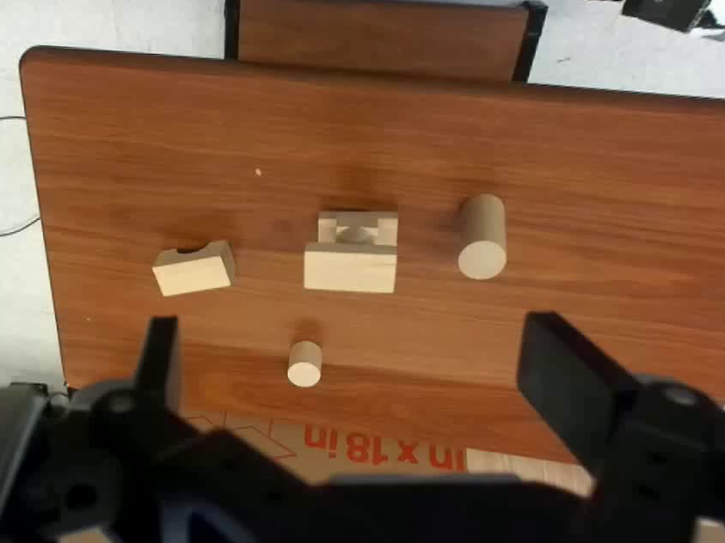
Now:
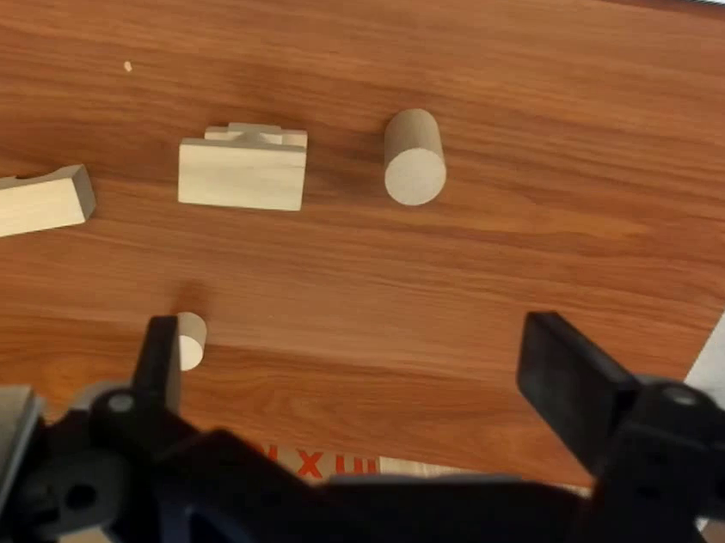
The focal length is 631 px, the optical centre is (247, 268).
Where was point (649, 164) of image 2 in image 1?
[688, 228]
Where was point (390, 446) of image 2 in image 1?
[473, 440]
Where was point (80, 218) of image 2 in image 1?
[227, 282]
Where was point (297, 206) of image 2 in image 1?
[391, 289]
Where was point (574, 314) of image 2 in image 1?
[629, 341]
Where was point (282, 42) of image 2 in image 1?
[376, 151]
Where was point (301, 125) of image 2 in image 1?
[394, 208]
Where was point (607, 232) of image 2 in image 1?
[654, 280]
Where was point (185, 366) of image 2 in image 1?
[307, 384]
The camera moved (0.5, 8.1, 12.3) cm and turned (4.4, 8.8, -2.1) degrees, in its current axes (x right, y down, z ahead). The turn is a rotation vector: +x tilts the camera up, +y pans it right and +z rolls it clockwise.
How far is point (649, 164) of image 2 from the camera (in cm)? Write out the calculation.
In image 1: (688, 228)
Lens distortion: small
Without the rotation = (688, 228) rotated by (-4.4, -8.8, 2.1) degrees = (557, 291)
Shift in y = 291 - 164 = 127 px
Pixels from centre = 291 - 268 = 23 px
Depth = (focal length * move down - pixels from centre * move ahead) / shift = (631 * 8.1 - 23 * 12.3) / 127 = (5111.1 - 282.9) / 127 = 4828.2 / 127 = 38.0 cm
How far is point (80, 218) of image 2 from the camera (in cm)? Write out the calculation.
In image 1: (227, 282)
Lens distortion: small
Without the rotation = (227, 282) rotated by (-4.4, -8.8, 2.1) degrees = (127, 329)
Shift in y = 329 - 218 = 111 px
Pixels from centre = 329 - 268 = 61 px
Depth = (focal length * move down - pixels from centre * move ahead) / shift = (631 * 8.1 - 61 * 12.3) / 111 = (5111.1 - 750.3) / 111 = 4360.8 / 111 = 39.3 cm
